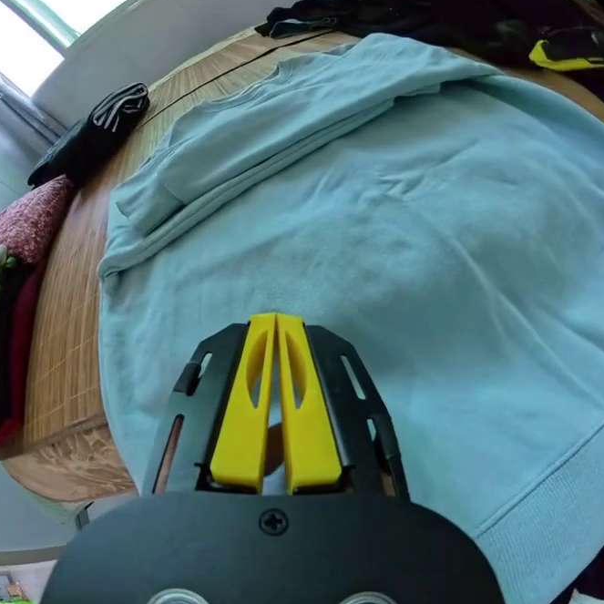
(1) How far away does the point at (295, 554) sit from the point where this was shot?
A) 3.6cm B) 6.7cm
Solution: A
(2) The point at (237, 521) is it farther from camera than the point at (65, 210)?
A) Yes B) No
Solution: B
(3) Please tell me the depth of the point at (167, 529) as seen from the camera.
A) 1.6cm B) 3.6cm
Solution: B
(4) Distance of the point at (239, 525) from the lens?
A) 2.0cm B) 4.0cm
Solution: B
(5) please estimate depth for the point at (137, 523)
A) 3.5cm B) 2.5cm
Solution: A
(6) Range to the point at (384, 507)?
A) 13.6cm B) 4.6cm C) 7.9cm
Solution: B
